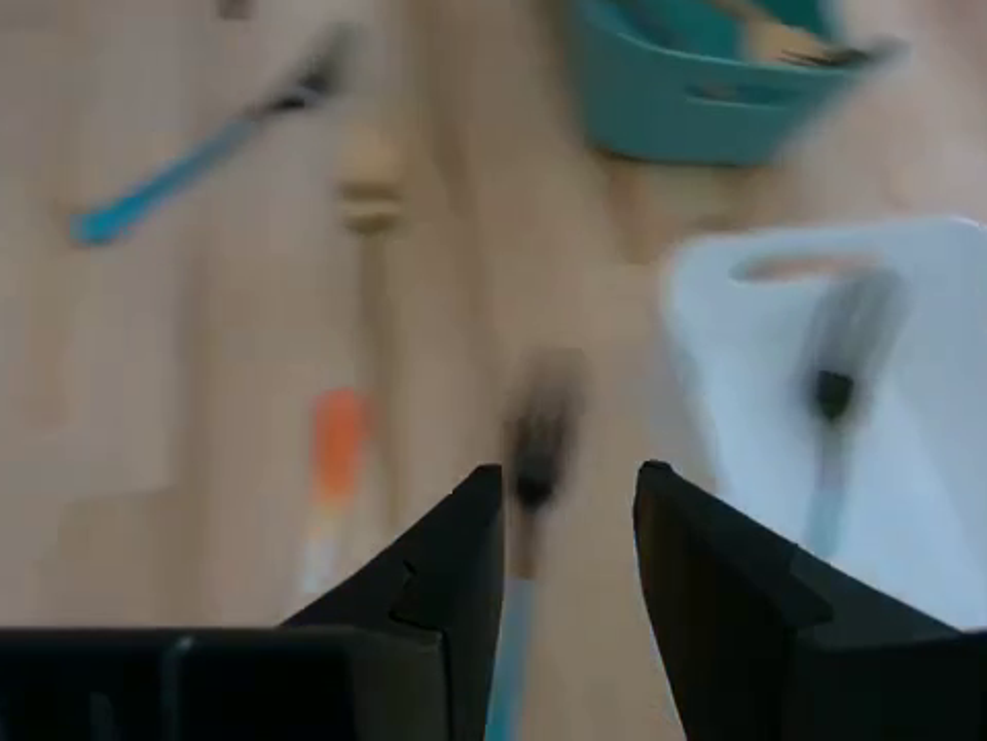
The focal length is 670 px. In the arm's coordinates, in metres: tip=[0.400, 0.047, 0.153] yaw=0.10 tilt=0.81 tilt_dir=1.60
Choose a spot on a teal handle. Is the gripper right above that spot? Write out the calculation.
Teal handle: pixel (103, 225)
Where the gripper would land: (510, 608)
Offset right in the picture: about -0.190 m
Offset up in the picture: about 0.165 m
Picture right, in the arm's axes = (cos(yaw), sin(yaw)) = (cos(0.10), sin(0.10)) = (0.995, 0.100)
Picture up, in the arm's axes = (-sin(yaw), cos(yaw)) = (-0.100, 0.995)
Move = offset right * picture right + offset up * picture up = -0.190 * (0.995, 0.100) + 0.165 * (-0.100, 0.995) = (-0.206, 0.145) m
New position = tip + move = (0.400, 0.047) + (-0.206, 0.145) = (0.194, 0.192) m
Length of the move = sqrt((-0.206)^2 + 0.145^2) = 0.252 m
Lined up (within 0.02 m)? 0.252 >= 0.02, so no
